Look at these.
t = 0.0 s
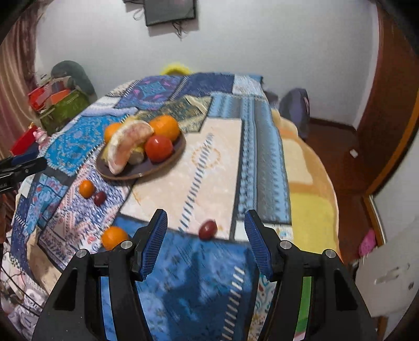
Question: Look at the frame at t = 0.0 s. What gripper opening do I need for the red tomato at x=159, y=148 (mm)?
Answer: 48mm

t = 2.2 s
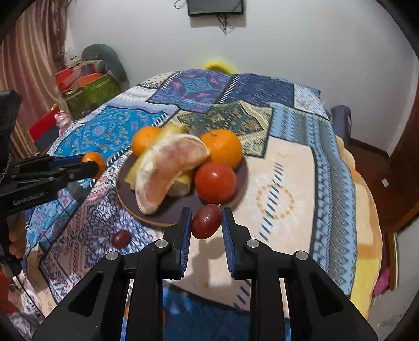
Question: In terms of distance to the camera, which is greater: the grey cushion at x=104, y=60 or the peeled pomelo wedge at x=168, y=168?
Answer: the grey cushion

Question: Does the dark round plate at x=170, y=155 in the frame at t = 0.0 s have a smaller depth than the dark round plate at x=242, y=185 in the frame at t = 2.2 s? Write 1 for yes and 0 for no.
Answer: 0

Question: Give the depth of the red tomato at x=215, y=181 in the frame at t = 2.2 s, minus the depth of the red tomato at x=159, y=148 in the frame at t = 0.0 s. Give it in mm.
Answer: -82mm

